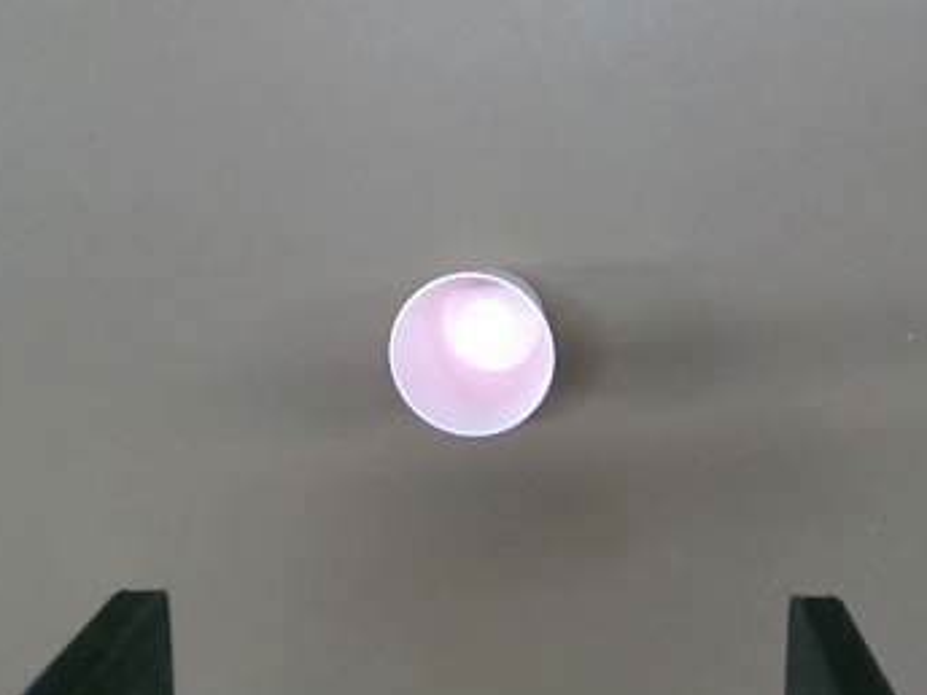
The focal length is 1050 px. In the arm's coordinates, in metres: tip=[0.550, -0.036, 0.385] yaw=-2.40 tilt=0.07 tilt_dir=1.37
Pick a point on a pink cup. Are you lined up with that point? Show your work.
Pink cup: pixel (472, 340)
Spot straight below the gripper: (574, 245)
Gap right in the image: about -0.055 m
Gap up in the image: about -0.050 m
Image right, in the arm's axes = (cos(yaw), sin(yaw)) = (cos(-2.40), sin(-2.40)) = (-0.737, -0.675)
Image up, in the arm's axes = (-sin(yaw), cos(yaw)) = (0.675, -0.737)
Move = gap right * image right + gap up * image up = -0.055 * (-0.737, -0.675) + (-0.050) * (0.675, -0.737) = (0.007, 0.074) m
New position = tip + move = (0.550, -0.036) + (0.007, 0.074) = (0.557, 0.038) m
Length of the move = sqrt(0.007^2 + 0.074^2) = 0.074 m
Lined up (within 0.02 m)? 0.074 >= 0.02, so no
